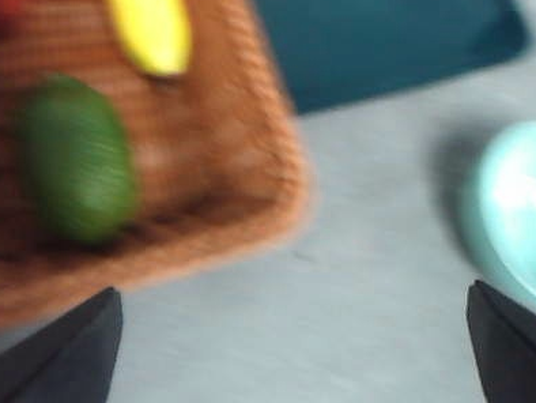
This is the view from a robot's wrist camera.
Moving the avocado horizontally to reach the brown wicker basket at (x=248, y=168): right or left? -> right
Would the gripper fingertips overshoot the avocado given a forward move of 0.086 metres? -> no
